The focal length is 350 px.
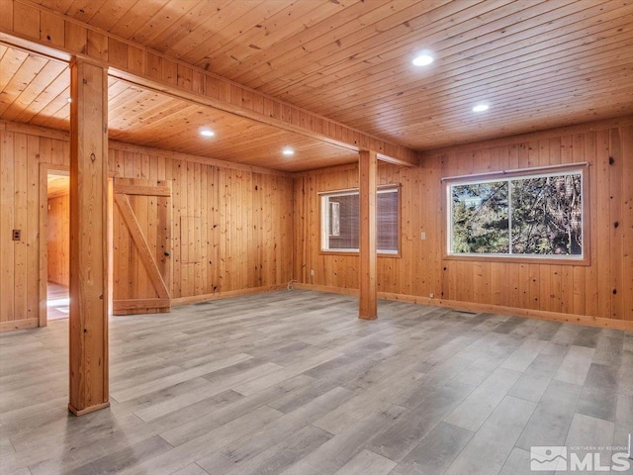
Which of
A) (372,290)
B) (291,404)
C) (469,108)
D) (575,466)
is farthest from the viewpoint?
(372,290)

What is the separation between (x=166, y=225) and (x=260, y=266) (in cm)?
244

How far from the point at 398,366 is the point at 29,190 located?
208 inches

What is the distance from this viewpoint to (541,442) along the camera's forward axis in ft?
6.84

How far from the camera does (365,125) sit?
4918 millimetres

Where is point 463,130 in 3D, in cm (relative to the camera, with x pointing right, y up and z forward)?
(215, 157, 516)

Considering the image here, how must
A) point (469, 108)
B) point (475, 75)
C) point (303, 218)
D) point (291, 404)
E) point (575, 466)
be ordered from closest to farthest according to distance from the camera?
point (575, 466) → point (291, 404) → point (475, 75) → point (469, 108) → point (303, 218)

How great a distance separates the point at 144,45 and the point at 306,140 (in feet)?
9.42

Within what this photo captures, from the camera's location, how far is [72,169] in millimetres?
2500

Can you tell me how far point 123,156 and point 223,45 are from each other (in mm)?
3789

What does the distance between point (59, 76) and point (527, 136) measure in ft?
19.5

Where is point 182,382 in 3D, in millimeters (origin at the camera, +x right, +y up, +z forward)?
(-1115, -1205, 2932)

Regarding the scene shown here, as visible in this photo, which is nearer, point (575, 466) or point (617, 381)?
point (575, 466)

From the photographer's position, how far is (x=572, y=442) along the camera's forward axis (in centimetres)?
208

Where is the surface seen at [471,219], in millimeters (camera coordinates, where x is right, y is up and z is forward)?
(2688, 318, 6121)

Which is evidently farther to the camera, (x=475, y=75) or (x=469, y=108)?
(x=469, y=108)

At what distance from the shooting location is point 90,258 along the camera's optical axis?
250 centimetres

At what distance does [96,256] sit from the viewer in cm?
253

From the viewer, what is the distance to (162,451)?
1984mm

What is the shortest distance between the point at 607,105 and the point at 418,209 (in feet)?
9.79

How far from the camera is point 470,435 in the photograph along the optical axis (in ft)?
7.06

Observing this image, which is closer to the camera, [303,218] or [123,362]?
[123,362]

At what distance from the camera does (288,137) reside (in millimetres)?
5336
